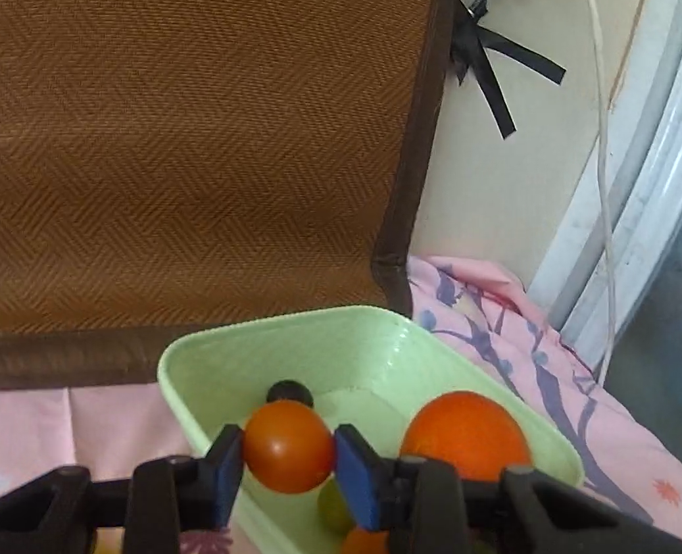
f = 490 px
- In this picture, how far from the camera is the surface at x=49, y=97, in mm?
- roughly 238 mm
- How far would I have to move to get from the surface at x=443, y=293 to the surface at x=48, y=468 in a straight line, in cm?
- roughly 34.8 cm
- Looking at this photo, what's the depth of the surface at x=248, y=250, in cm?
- roughly 35.5 cm
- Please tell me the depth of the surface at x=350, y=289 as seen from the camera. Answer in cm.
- roughly 39.5 cm
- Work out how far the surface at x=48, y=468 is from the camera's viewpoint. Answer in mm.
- roughly 181 mm
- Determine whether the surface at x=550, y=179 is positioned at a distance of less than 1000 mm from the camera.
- yes
